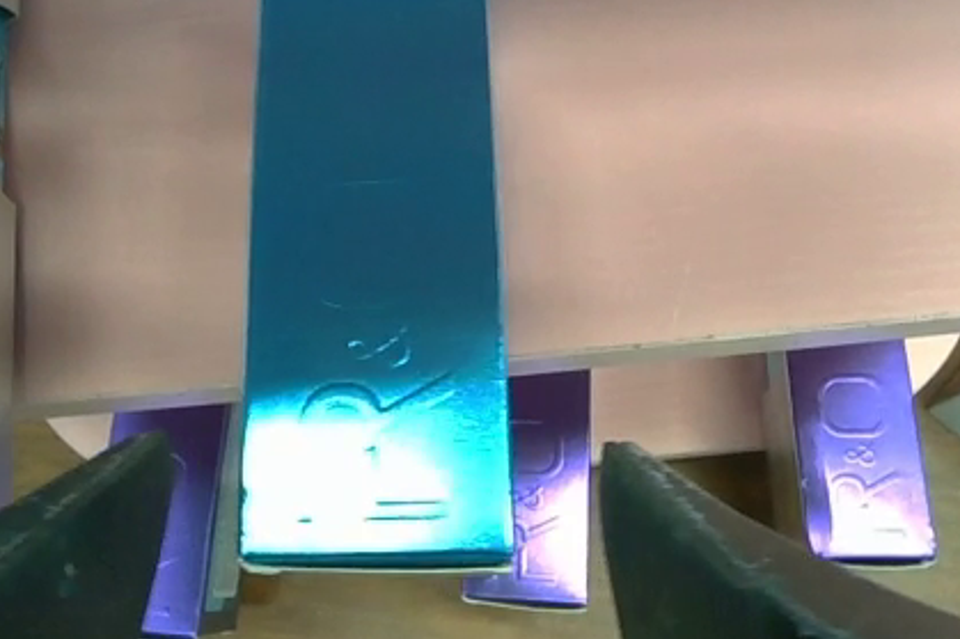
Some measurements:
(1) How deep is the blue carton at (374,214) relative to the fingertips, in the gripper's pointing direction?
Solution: I'd say 0.026 m.
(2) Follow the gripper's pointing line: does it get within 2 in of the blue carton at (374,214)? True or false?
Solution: True
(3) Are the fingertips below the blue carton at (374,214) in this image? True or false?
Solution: True.
